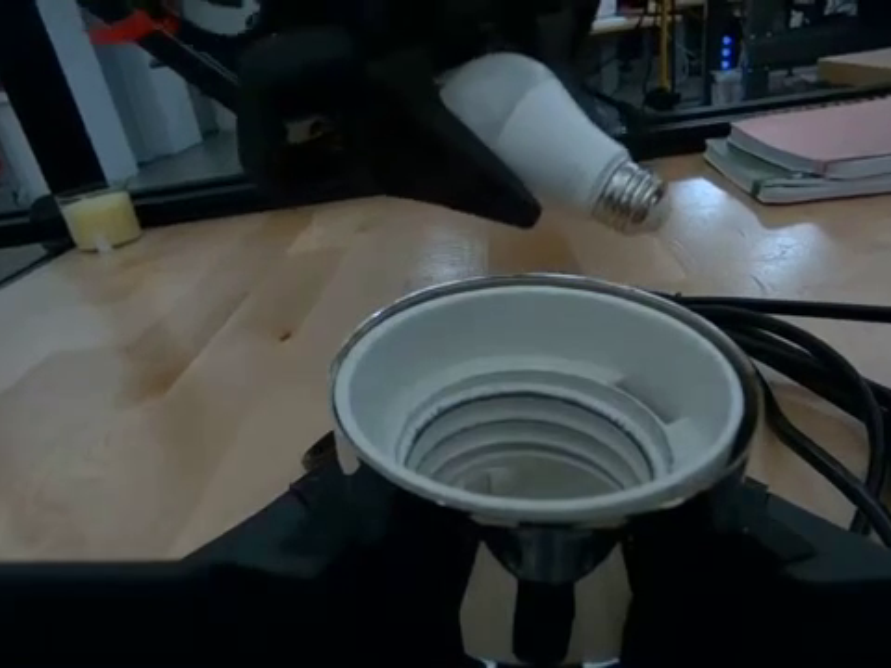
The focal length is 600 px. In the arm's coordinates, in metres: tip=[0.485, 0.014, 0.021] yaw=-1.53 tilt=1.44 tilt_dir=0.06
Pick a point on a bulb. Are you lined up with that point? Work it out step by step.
Bulb: at (505, 95)
Spot straight below the gripper: (505, 446)
Error right in the image ≈ 0.017 m
Error up in the image ≈ 0.151 m
Image right, in the arm's axes = (cos(yaw), sin(yaw)) = (cos(-1.53), sin(-1.53)) = (0.041, -0.999)
Image up, in the arm's axes = (-sin(yaw), cos(yaw)) = (0.999, 0.041)
Move = error right × image right + error up × image up = 0.017 × (0.041, -0.999) + 0.151 × (0.999, 0.041) = (0.152, -0.011) m
Goal = tip + move = (0.485, 0.014) + (0.152, -0.011) = (0.637, 0.003) m
Distance to move = √(0.152² + (-0.011)²) = 0.152 m
Lined up (within 0.02 m)? 0.152 ≥ 0.02, so no
